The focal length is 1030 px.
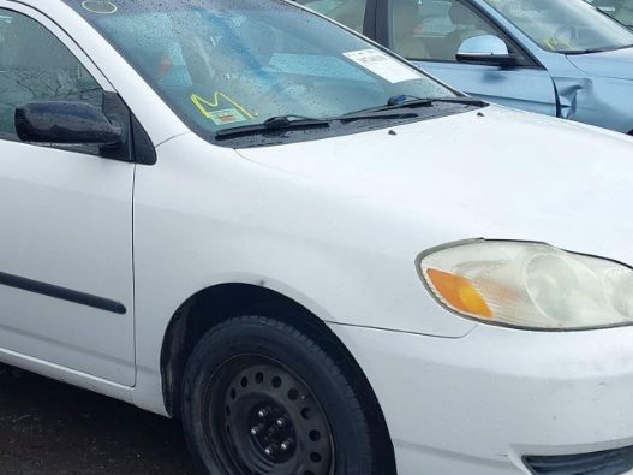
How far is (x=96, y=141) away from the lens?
10.4 ft

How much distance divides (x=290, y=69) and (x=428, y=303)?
55.7 inches

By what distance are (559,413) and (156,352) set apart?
1.28m

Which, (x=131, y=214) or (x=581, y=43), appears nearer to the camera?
(x=131, y=214)

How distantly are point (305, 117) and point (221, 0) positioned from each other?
902 millimetres

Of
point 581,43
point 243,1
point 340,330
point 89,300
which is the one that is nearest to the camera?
point 340,330

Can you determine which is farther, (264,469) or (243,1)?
(243,1)

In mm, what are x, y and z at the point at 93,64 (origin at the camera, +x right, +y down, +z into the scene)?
(-754, -584, 3414)

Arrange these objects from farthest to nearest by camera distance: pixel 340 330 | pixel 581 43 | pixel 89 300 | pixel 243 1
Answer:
1. pixel 581 43
2. pixel 243 1
3. pixel 89 300
4. pixel 340 330

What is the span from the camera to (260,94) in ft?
11.6

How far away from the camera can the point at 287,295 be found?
9.35 ft

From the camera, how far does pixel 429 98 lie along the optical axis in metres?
4.03

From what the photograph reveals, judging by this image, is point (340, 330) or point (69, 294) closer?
point (340, 330)

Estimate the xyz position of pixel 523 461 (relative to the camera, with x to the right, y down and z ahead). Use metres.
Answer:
(0.52, 0.56, 2.65)

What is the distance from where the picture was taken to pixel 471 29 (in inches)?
257

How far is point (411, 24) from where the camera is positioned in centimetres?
673

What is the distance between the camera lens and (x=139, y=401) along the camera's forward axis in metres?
3.37

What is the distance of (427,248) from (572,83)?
3.83 metres

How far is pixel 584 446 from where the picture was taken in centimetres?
262

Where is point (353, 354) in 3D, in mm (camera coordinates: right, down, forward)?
(97, 311, 2761)

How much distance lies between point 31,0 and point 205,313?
1400 millimetres

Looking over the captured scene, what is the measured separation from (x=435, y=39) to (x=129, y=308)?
3931mm

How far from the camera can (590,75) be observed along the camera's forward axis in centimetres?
624
